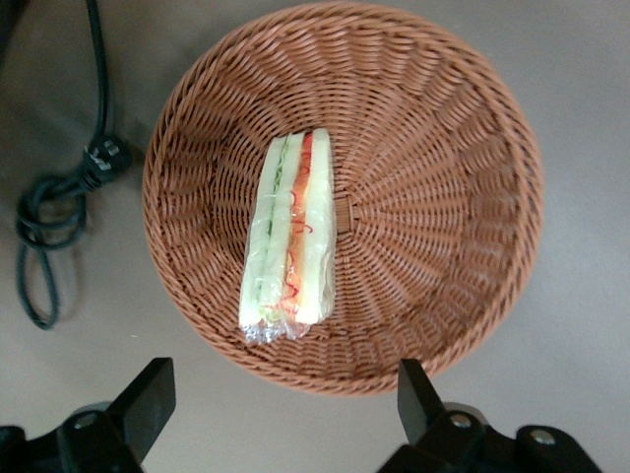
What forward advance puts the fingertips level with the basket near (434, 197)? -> 15.8 cm
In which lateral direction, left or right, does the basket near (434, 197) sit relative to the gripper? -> right
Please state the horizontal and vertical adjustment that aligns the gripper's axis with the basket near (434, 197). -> 10.8 cm right; 6.3 cm up
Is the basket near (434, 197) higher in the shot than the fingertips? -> yes
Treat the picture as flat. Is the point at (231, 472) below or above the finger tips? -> below
